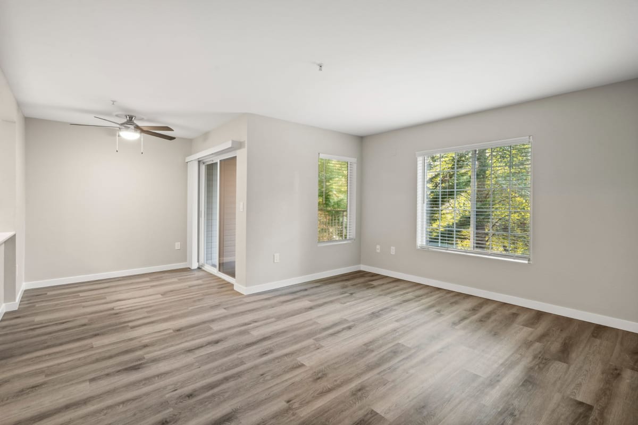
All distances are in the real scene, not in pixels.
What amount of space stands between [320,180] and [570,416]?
3.98 m

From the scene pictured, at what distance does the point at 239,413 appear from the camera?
1818 millimetres

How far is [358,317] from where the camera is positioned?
3.34m

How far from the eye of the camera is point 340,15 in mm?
2002

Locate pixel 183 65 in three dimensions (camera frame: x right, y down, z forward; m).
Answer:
(-1.23, -1.33, 2.70)

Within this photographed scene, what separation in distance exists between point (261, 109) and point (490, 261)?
11.9 ft

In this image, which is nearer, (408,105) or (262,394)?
(262,394)

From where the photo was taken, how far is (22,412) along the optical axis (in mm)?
1801

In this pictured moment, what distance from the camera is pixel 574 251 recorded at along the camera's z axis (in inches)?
130

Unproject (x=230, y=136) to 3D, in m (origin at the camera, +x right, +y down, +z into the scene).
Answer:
(-1.33, -1.14, 4.50)

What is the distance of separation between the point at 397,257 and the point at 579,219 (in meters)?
2.44

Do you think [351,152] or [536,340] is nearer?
[536,340]

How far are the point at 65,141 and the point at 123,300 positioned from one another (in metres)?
2.66

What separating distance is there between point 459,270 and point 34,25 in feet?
16.5

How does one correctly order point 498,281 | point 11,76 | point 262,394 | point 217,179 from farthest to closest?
point 217,179, point 498,281, point 11,76, point 262,394

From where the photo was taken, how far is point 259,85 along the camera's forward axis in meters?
3.15

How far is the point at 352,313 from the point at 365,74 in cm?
258

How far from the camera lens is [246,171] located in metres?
4.09

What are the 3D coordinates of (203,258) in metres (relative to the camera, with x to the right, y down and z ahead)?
(-2.18, 0.87, 5.64)

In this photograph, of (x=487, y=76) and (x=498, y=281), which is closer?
(x=487, y=76)

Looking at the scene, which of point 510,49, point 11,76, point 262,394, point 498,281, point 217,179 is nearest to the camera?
point 262,394

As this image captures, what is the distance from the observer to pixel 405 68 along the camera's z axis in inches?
109

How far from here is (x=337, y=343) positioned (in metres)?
2.72
